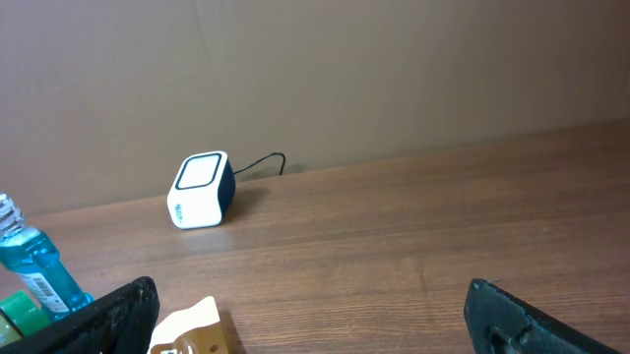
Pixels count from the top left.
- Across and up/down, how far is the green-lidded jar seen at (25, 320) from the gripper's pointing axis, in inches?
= left 11.7, down 7.8
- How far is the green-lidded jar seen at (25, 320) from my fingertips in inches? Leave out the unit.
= 15.4
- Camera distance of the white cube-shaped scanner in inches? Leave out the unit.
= 19.7
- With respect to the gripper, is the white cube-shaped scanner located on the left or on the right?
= left
